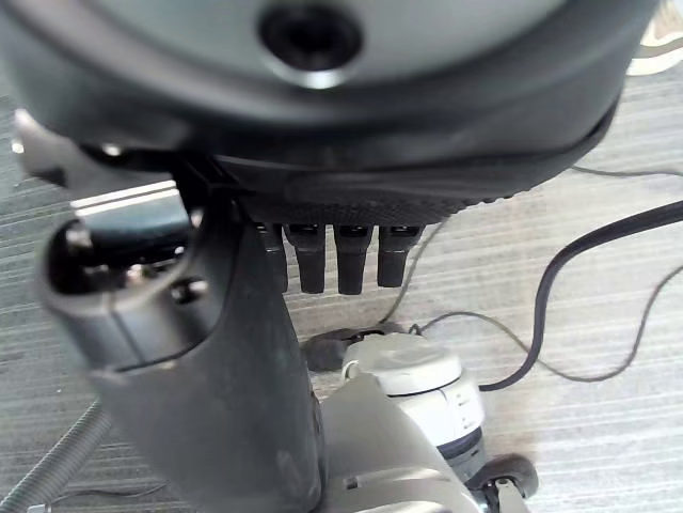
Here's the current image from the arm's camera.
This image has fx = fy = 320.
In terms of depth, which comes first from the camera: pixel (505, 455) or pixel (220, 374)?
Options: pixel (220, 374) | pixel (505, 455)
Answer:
pixel (220, 374)
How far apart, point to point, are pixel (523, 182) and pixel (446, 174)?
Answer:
0.019m.
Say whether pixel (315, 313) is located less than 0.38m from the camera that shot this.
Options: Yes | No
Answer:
No
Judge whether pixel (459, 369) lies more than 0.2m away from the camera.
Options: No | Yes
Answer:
Yes
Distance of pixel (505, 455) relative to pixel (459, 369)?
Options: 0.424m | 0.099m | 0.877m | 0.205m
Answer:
0.424m
